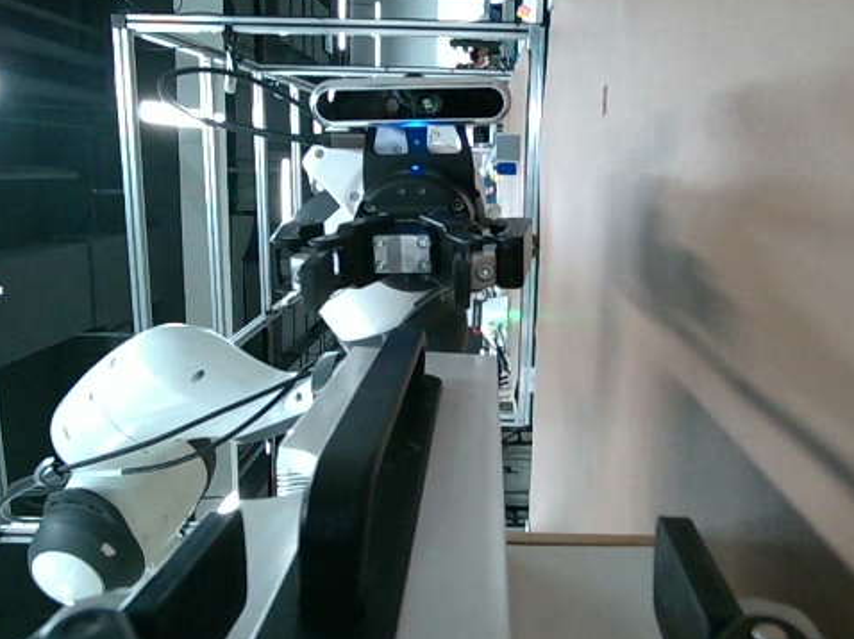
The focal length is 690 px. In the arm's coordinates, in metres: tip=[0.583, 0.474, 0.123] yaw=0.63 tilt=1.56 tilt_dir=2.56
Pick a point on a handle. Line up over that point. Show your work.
Handle: at (354, 509)
Spot straight below the gripper: (455, 529)
Gap right in the image ≈ 0.007 m, ignoring height (the point only appears left of the landing spot because of the viewpoint)
Gap up in the image ≈ -0.001 m
Image right, in the arm's axes = (cos(yaw), sin(yaw)) = (cos(0.63), sin(0.63)) = (0.808, 0.589)
Image up, in the arm's axes = (-sin(yaw), cos(yaw)) = (-0.589, 0.808)
Move = gap right · image right + gap up · image up = 0.007 · (0.808, 0.589) + (-0.001) · (-0.589, 0.808) = (0.006, 0.003) m
Goal = tip + move = (0.583, 0.474) + (0.006, 0.003) = (0.589, 0.477) m
Distance to move = √(0.006² + 0.003²) = 0.007 m
Lined up already (within 0.02 m)? 0.007 < 0.02, so yes
